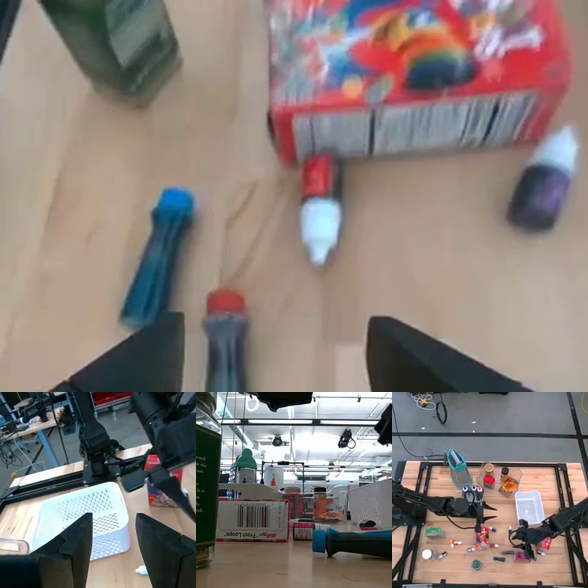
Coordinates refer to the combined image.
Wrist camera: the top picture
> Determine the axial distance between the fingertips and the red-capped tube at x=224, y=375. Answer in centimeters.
8.7 cm in the pointing direction.
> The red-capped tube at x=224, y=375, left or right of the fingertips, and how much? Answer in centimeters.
About 1.5 cm left, I think.
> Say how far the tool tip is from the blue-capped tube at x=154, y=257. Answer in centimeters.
It measures 14.1 cm.
